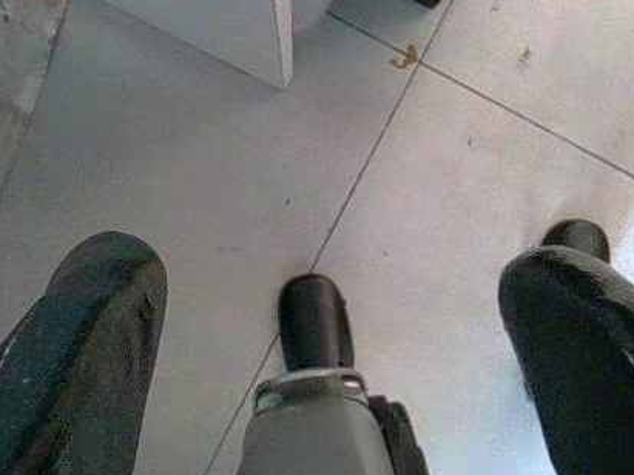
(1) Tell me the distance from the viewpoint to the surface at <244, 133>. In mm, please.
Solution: Estimated at 625 mm.
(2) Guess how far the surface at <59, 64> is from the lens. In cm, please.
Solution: It's about 62 cm away.
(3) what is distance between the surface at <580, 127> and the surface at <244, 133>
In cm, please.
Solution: My estimate is 33 cm.
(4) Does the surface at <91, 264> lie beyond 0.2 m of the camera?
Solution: no
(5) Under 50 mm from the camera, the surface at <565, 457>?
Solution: no
